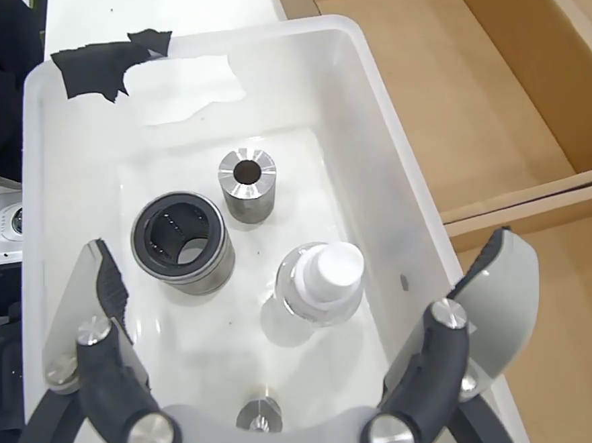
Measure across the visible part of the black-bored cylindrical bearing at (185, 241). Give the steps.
True span ≈ 5.0 cm
Opposite edges: (164, 282), (208, 200)
Span in the image = √((208 - 164)² + (282 - 200)²) = 93 px
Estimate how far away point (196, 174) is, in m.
0.264
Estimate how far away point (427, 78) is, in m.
0.302
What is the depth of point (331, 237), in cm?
25.1
